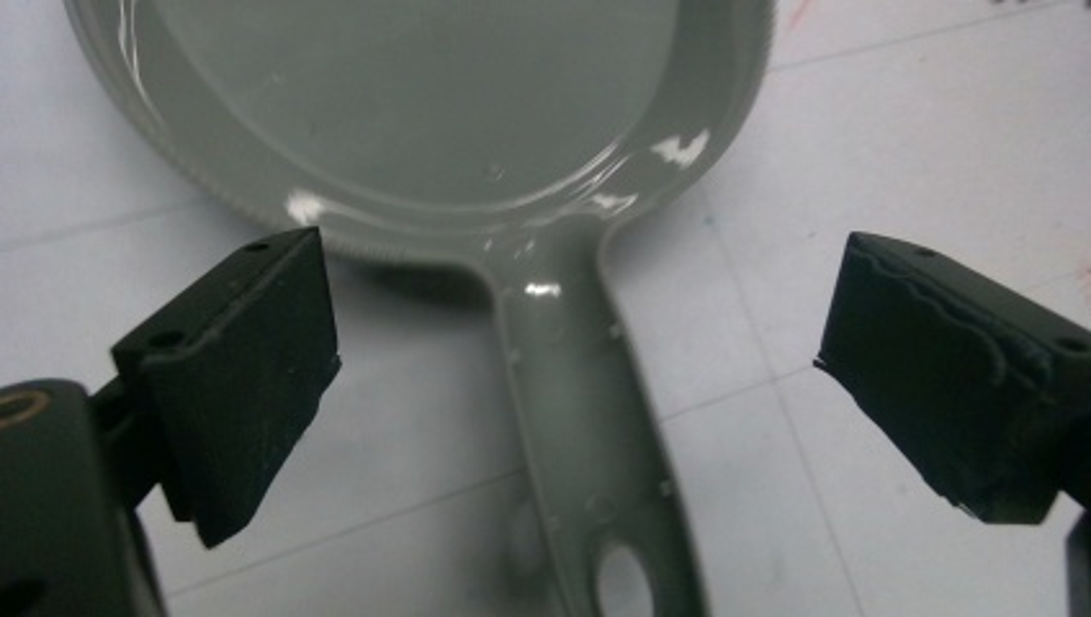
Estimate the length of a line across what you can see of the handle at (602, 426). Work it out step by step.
Physical span ≈ 2.7 cm
Opposite edges: (527, 447), (649, 414)
Span in pixels = sqrt((649 - 527)^2 + (447 - 414)^2) = 126 px
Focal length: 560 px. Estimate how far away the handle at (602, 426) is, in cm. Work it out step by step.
Depth = focal length * physical span / span in pixels = 560 * 2.7 / 126 = 12.0 cm
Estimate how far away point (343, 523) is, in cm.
13.6
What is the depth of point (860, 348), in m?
0.085
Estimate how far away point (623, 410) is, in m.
0.122
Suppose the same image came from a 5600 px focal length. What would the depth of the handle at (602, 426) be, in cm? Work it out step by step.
Depth = focal length * physical span / span in pixels = 5600 * 2.7 / 126 = 120.0 cm
